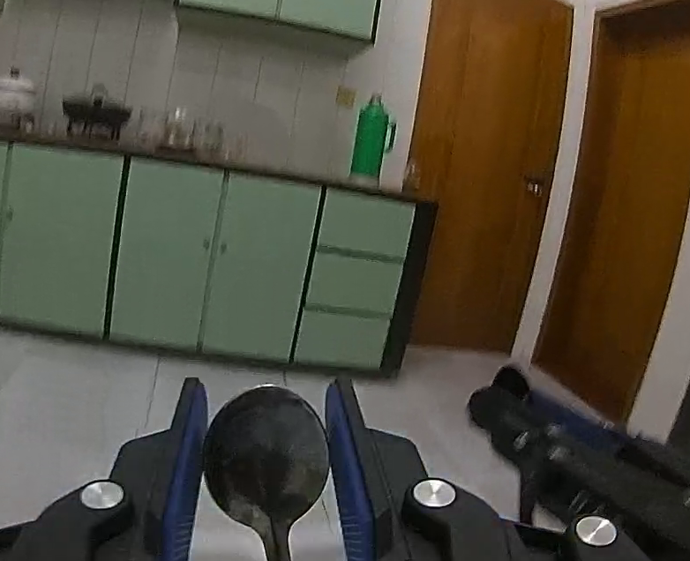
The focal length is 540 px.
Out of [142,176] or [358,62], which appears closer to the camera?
[142,176]

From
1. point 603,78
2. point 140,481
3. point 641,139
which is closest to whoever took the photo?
point 140,481

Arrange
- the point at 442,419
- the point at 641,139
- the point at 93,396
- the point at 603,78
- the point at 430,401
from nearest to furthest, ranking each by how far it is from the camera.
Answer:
the point at 93,396, the point at 442,419, the point at 430,401, the point at 641,139, the point at 603,78

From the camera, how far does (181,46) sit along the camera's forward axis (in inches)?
86.64

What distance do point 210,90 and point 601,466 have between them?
242.1cm

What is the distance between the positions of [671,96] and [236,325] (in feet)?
7.391

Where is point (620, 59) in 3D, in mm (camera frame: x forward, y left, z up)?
(2520, -1562, 1166)

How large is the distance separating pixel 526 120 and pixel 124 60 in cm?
205.5

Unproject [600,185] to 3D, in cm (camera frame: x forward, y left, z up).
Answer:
(269.9, -141.5, 49.1)

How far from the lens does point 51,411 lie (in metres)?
1.405

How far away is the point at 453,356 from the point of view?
278.9cm

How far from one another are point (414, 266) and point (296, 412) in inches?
80.59

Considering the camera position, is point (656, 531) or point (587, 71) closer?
point (656, 531)

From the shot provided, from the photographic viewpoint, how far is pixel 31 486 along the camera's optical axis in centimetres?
106.3

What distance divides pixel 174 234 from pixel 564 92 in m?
2.228

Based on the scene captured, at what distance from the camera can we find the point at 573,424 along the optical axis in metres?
0.237

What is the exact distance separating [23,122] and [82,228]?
1.887ft

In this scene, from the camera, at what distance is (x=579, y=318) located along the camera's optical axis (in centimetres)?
274.9

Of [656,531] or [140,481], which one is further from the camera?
[656,531]

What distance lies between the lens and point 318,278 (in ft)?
6.758

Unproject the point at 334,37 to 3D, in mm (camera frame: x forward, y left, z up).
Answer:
(1981, 19, 954)

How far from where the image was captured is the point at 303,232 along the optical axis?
2.001 metres

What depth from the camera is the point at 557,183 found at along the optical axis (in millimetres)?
2824
